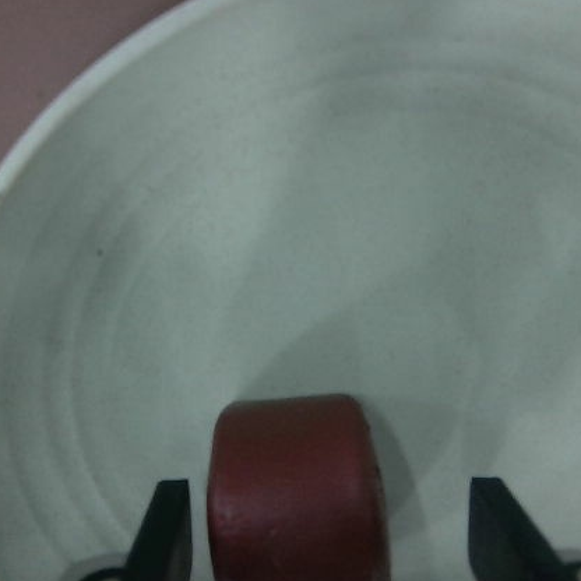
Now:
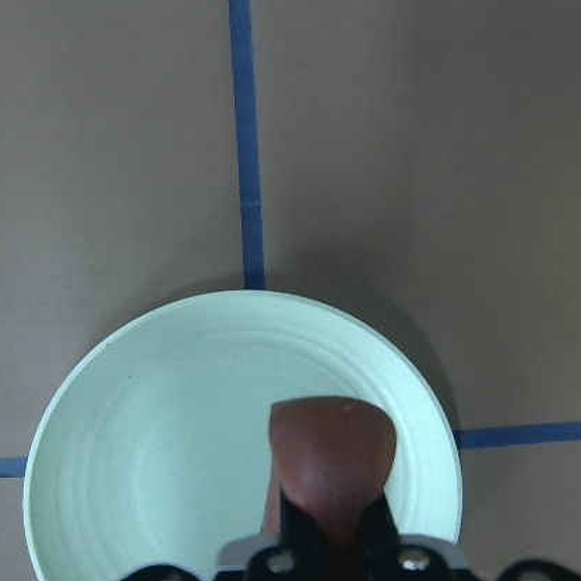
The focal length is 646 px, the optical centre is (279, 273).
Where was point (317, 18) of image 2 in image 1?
out of view
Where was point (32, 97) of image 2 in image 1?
out of view
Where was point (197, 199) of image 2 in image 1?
out of view
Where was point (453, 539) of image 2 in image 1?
out of view
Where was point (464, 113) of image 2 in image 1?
out of view
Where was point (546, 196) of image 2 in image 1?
out of view
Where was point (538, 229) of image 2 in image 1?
out of view
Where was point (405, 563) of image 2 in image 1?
on the gripper
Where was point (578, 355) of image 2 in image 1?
out of view
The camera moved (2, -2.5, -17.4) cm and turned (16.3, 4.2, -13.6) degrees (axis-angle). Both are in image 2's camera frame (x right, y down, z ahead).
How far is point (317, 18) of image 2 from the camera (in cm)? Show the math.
In image 1: out of view, so can't triangulate
Depth ≈ 29.7 cm
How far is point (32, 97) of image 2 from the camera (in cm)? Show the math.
In image 1: out of view, so can't triangulate
Depth ≈ 29.4 cm
